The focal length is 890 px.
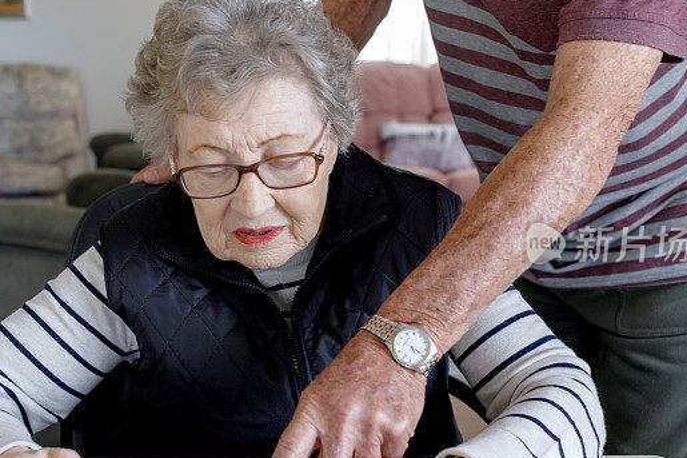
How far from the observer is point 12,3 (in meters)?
6.41

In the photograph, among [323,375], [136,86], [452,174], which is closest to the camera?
[323,375]

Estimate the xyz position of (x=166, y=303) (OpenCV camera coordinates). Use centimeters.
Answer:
(-24, 10, 119)

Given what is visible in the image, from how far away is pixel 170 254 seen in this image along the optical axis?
1200mm

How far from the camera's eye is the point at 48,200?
5.49m

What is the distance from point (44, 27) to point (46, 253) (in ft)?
14.7

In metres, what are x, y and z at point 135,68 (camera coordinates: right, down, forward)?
(-0.29, -0.22, 1.23)

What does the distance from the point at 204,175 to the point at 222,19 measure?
201 mm

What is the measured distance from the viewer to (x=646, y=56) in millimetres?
1026

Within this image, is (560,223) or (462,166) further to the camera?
(462,166)

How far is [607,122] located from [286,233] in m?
0.43

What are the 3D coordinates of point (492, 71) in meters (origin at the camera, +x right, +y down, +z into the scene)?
(0.23, -0.24, 1.40)

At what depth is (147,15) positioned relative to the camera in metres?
6.50

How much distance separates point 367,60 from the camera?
20.0 ft

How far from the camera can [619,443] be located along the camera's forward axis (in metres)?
1.50

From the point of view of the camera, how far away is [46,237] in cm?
244

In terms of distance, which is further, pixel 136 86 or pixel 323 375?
pixel 136 86

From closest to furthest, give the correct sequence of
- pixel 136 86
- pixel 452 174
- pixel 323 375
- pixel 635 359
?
pixel 323 375, pixel 136 86, pixel 635 359, pixel 452 174

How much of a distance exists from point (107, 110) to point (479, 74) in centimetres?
564

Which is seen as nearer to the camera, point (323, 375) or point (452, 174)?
point (323, 375)

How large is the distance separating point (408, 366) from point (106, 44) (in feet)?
20.2

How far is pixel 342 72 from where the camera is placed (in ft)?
3.95

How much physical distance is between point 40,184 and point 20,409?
182 inches
